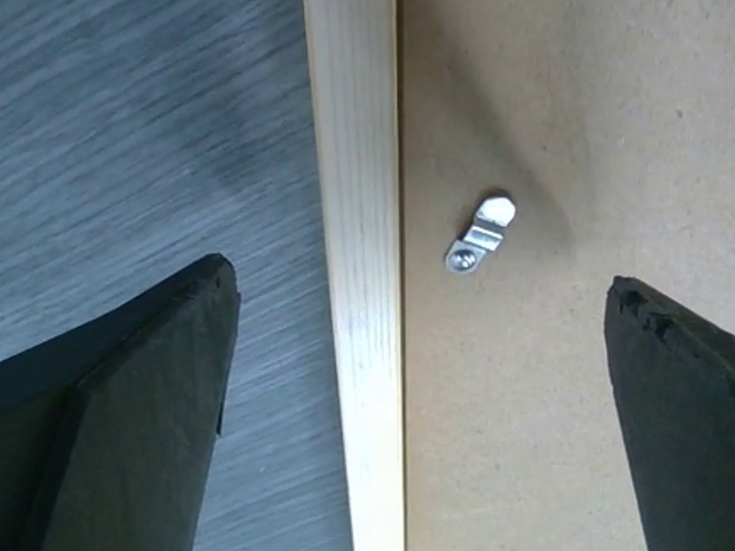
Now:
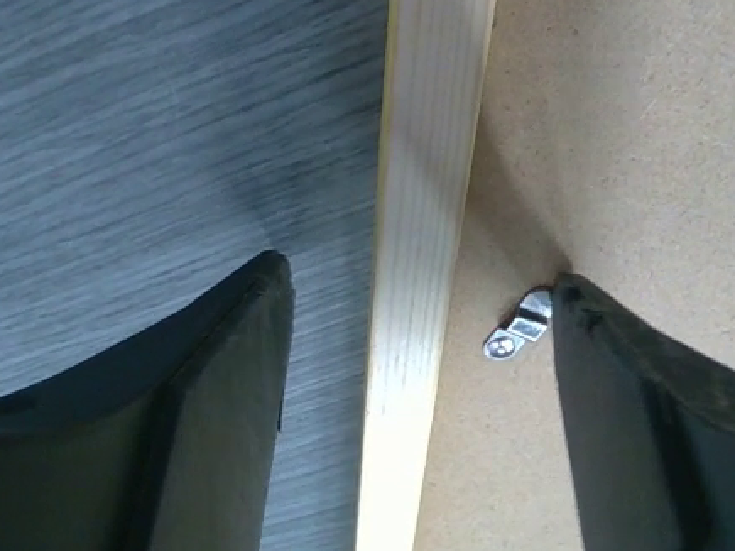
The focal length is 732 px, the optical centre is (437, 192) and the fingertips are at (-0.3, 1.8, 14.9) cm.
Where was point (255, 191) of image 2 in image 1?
[219, 172]
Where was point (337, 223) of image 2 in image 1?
[298, 195]
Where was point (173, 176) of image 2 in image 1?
[142, 165]
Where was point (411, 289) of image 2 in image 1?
[361, 250]
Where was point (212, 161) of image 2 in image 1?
[176, 147]
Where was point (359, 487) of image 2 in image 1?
[345, 453]
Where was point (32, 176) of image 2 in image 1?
[16, 178]
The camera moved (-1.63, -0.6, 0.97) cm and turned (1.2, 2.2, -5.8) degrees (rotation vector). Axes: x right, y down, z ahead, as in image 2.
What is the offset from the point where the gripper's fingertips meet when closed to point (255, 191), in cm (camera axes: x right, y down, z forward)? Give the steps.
Match in image 1: (219, 172)
Lens distortion: small
Corrected for the turn = (219, 172) rotated by (-1.2, -2.2, 5.8) degrees = (191, 164)
Shift in x = 191 - 255 = -64 px
Pixels from centre = 191 - 437 = -246 px
Depth = (focal length * move right - pixels from centre * move ahead) / shift = (732 * (-1.63) - (-246) * 0.97) / (-64) = (-1193.16 - (-238.62)) / (-64) = -954.54 / (-64) = 14.9 cm
Right of the camera = (x - centre x) * depth / focal length = (255 - 437) * 14.9 / 732 = -3.7 cm
Down from the camera = (y - centre y) * depth / focal length = (191 - 192) * 14.9 / 732 = 0.0 cm
From the fingertips = (right, down, depth) - fingertips = (-3.7, 0.0, 14.9) - (-0.3, 1.8, 14.9) = (-3.4, -1.8, 0.0) cm
Is that point where the fingertips would close? maybe
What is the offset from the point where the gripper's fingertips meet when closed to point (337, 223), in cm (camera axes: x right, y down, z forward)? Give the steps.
Match in image 1: (298, 195)
Lens distortion: small
Corrected for the turn = (298, 195) rotated by (-1.2, -2.2, 5.8) degrees = (268, 195)
Shift in x = 268 - 337 = -69 px
Pixels from centre = 268 - 437 = -169 px
Depth = (focal length * move right - pixels from centre * move ahead) / shift = (732 * (-1.63) - (-169) * 0.97) / (-69) = (-1193.16 - (-163.93)) / (-69) = -1029.23 / (-69) = 14.9 cm
Right of the camera = (x - centre x) * depth / focal length = (337 - 437) * 14.9 / 732 = -2.0 cm
Down from the camera = (y - centre y) * depth / focal length = (223 - 192) * 14.9 / 732 = 0.6 cm
From the fingertips = (right, down, depth) - fingertips = (-2.0, 0.6, 14.9) - (-0.3, 1.8, 14.9) = (-1.7, -1.2, 0.0) cm
Is that point where the fingertips would close? maybe
